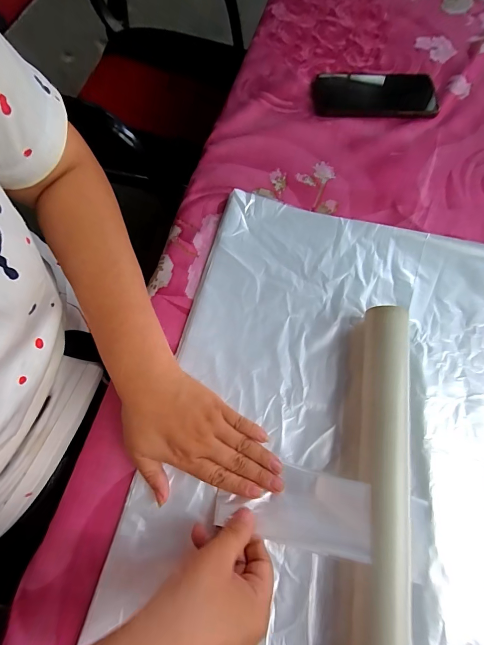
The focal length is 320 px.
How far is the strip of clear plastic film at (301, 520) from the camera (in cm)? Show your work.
Edges: (217, 491), (371, 529)
Actual size across the view ~ 12.6 cm
Size in pixels = sqrt((371 - 217)**2 + (529 - 491)**2) = 159 px
Depth = focal length * actual size / size in pixels = 320 * 12.6 / 159 = 25.4 cm
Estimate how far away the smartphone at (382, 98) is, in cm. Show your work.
Edges: (311, 95), (436, 95)
Actual size across the view ~ 17.6 cm
Size in pixels = 436 - 311 = 125 px
Depth = focal length * actual size / size in pixels = 320 * 17.6 / 125 = 45.1 cm
